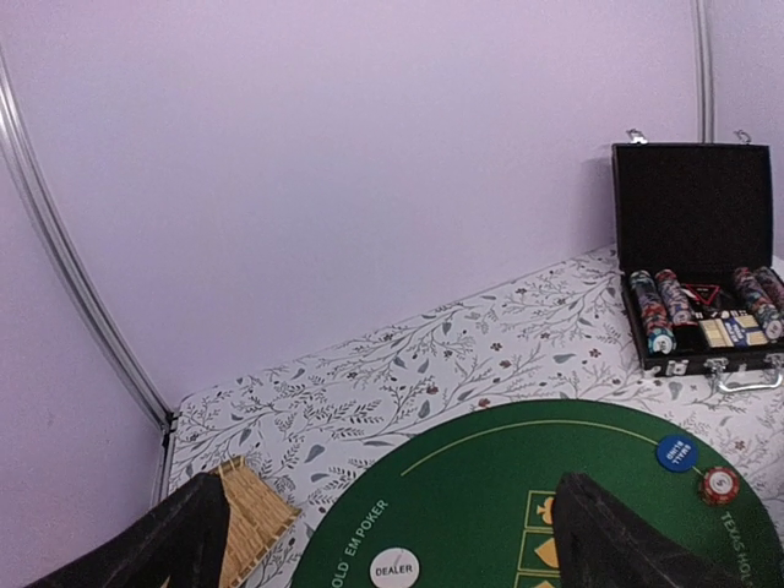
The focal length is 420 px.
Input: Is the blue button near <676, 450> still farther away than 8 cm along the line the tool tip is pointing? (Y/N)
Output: Y
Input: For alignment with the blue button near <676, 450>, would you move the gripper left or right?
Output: right
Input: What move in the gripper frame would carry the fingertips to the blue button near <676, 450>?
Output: right: 30.7 cm, down: 22.0 cm, forward: 18.1 cm
